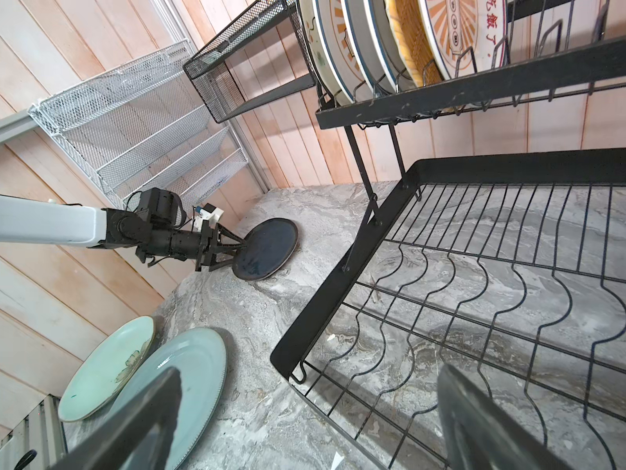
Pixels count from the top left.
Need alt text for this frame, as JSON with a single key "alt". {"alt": "Wrist camera view of a black wire dish rack on a grey marbled surface, with plates and another robot arm nearby"}
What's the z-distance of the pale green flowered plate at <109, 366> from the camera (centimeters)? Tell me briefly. Depth: 53.2cm.
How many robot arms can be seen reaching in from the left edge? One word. One
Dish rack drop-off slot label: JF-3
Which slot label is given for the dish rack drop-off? Slot JF-3
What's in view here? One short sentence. A black dish rack, several plates, a white wire rack and a robot arm with a black gripper.
